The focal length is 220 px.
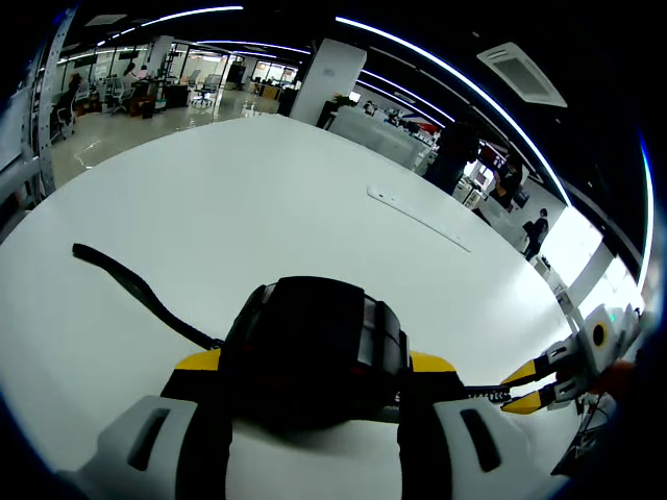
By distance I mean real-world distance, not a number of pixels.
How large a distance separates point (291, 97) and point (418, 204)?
529.2cm

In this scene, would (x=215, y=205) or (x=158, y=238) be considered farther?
(x=215, y=205)

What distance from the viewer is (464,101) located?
11.565ft

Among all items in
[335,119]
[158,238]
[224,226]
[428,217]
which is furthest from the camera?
[335,119]

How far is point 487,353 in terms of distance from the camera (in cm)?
21.5

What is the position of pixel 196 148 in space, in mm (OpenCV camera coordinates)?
(-238, -194, 318)

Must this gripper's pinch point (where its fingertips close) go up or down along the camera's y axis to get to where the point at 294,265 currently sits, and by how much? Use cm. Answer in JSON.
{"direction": "up", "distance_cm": 4.8}

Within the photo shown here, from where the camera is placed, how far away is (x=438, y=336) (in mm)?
207

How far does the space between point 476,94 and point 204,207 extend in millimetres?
5691

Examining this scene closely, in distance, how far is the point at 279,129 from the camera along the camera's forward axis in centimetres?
60.6

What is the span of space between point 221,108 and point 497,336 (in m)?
5.262

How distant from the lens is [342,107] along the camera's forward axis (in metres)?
0.921

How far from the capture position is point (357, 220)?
32.5cm

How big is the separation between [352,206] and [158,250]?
0.287m

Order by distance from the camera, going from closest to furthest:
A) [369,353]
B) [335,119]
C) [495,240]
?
[369,353]
[495,240]
[335,119]

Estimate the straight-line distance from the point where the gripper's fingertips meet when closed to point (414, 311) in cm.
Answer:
14.2

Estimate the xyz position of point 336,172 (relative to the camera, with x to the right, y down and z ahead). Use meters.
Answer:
(0.021, -0.179, 0.458)

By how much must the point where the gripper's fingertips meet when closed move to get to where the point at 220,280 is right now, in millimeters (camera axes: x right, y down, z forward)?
(-89, -37, 46)

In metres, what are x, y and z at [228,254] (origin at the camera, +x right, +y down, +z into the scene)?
(-0.088, 0.000, 0.184)

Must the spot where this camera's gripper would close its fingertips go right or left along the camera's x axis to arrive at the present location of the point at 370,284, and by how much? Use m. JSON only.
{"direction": "right", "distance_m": 0.043}

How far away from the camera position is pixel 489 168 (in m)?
2.704

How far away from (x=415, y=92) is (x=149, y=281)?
641.6 centimetres

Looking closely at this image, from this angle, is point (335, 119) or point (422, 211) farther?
point (335, 119)

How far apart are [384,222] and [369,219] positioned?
3.2cm

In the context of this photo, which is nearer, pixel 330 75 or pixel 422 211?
pixel 422 211

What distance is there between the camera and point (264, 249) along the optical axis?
207 millimetres

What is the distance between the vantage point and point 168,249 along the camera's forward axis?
158mm
